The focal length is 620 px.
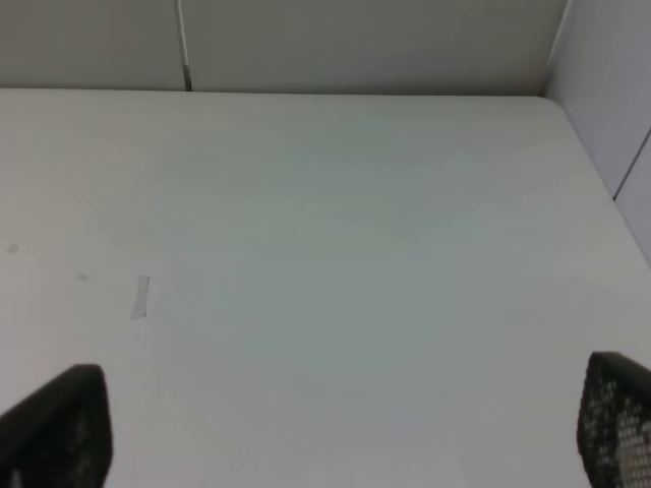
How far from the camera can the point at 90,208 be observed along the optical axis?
0.522m

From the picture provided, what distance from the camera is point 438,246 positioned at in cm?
51.8

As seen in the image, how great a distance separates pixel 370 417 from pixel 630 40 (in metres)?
0.407

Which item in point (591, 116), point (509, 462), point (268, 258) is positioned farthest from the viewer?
point (591, 116)

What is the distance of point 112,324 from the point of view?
44.2 cm

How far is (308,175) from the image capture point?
572 mm

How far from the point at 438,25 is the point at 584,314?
34.1cm

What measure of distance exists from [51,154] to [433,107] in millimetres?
383

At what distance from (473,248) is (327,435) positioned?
0.211 metres

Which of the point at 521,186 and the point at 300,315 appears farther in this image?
the point at 521,186

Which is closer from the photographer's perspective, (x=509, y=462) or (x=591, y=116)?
(x=509, y=462)

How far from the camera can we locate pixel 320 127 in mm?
626

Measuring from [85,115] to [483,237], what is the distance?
0.400m

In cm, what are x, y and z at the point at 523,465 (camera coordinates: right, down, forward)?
(12.2, 13.8, 39.2)

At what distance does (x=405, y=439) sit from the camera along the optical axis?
1.306ft

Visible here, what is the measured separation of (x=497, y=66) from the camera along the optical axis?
27.23 inches

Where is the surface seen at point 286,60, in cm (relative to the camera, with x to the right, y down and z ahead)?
(-4.4, -19.7, 66.4)

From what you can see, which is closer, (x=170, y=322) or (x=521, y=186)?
(x=170, y=322)

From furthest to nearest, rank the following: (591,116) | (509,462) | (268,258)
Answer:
1. (591,116)
2. (268,258)
3. (509,462)

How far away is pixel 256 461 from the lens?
0.382 meters

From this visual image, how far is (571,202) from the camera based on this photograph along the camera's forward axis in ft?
1.866

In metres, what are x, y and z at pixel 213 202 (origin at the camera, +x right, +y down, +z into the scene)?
(-0.099, -0.037, 0.537)

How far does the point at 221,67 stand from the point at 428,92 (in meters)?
0.232
